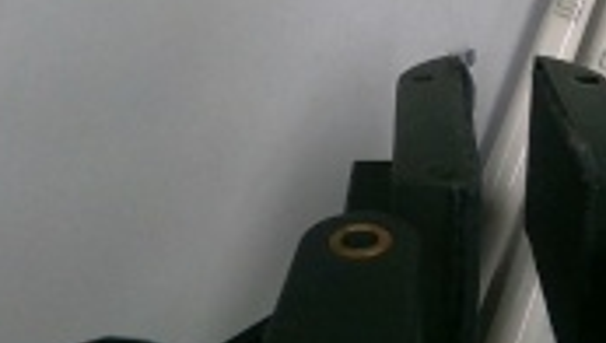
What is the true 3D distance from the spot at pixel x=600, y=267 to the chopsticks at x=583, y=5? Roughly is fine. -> ~8 cm
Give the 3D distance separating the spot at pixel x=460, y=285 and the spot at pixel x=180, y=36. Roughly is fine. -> ~8 cm
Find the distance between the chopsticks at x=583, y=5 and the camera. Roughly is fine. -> ~13 cm
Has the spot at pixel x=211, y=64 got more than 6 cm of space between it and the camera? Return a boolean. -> true
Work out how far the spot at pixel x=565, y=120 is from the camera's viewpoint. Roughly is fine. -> ~8 cm
